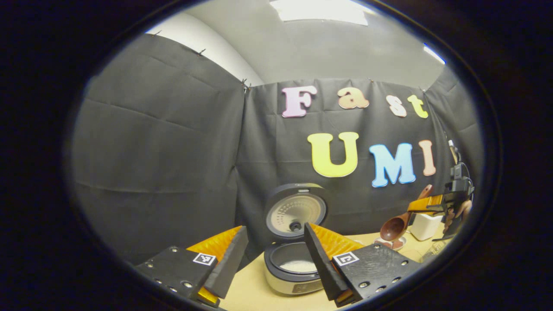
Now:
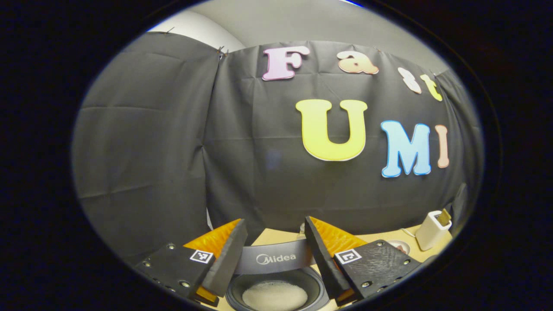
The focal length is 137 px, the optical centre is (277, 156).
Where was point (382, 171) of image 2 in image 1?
[372, 182]
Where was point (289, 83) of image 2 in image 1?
[302, 119]
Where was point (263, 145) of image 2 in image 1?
[284, 166]
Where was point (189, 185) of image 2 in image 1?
[222, 195]
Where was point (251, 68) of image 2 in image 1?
[272, 105]
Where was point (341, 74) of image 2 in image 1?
[340, 110]
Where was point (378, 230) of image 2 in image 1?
[375, 230]
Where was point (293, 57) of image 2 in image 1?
[305, 97]
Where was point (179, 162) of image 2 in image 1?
[217, 175]
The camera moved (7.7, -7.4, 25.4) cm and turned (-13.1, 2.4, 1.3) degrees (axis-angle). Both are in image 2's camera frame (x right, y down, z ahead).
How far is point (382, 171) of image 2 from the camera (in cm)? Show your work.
Same point in image 1: (372, 182)
Lens distortion: too large to triangulate
Estimated depth: about 53.7 cm
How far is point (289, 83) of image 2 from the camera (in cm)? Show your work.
Same point in image 1: (302, 119)
Lens distortion: too large to triangulate
Estimated depth: about 66.0 cm
